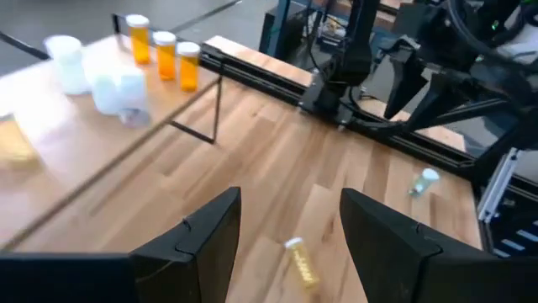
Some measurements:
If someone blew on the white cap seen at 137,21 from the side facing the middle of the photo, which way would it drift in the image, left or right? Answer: Left.
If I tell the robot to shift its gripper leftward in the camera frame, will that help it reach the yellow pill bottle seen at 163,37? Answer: Yes.
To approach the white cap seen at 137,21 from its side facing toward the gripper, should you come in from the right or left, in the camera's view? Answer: Right.
